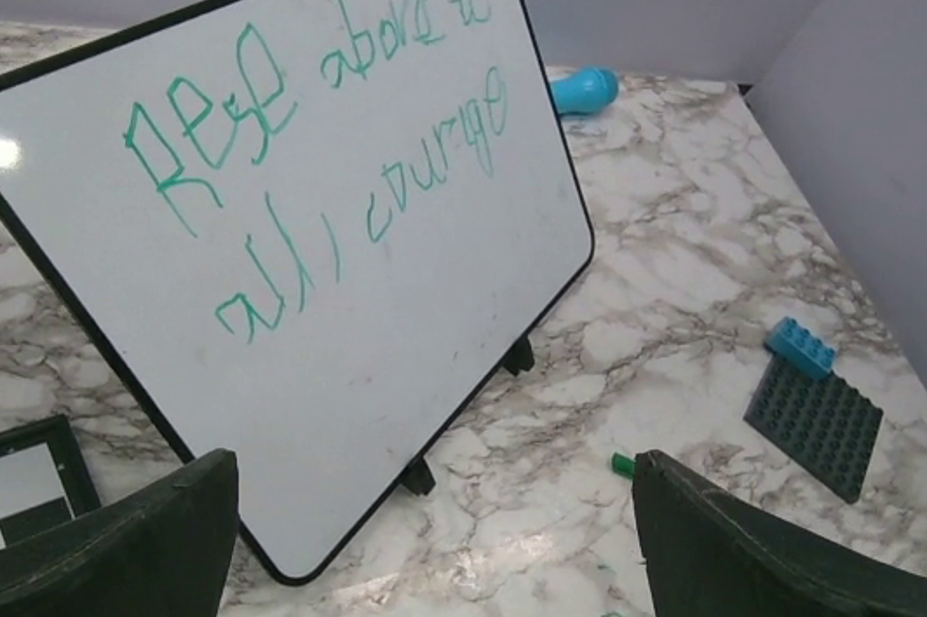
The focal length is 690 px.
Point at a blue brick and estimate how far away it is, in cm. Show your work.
Location: (788, 340)
Edge pixels: (775, 329), (829, 367)
Size in pixels = √((829 - 775)² + (367 - 329)²) = 66 px
Physical size ≈ 6.5 cm
Distance = focal length × physical size / size in pixels = 690 × 6.5 / 66 = 68.0 cm
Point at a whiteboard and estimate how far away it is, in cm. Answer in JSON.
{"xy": [297, 194], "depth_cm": 39.1}
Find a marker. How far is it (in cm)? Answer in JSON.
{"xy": [619, 464], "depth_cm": 56.4}
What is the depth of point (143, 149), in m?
0.32
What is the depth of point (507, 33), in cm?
52.5
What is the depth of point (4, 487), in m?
0.39
